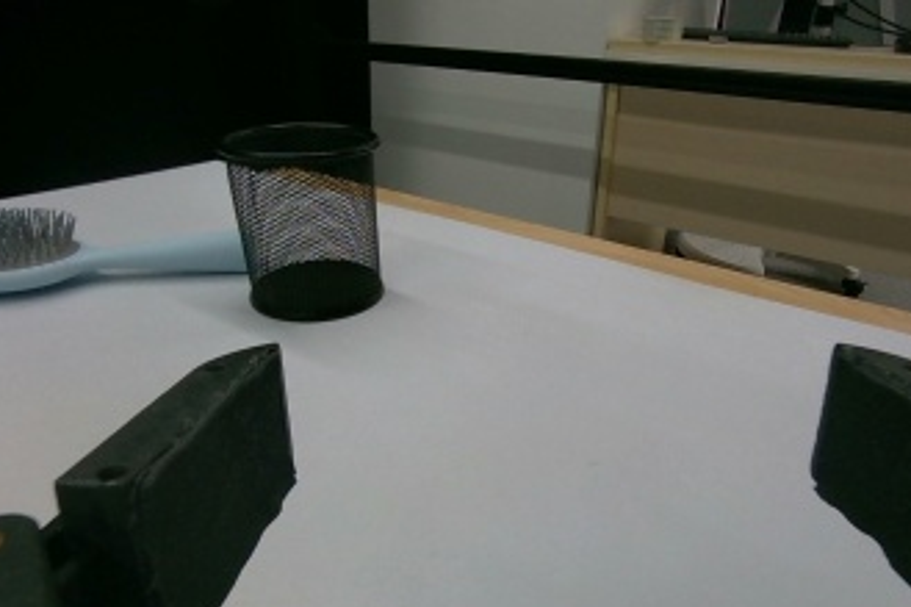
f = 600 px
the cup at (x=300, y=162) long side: 12.4 centimetres
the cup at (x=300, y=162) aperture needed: 7.5 centimetres
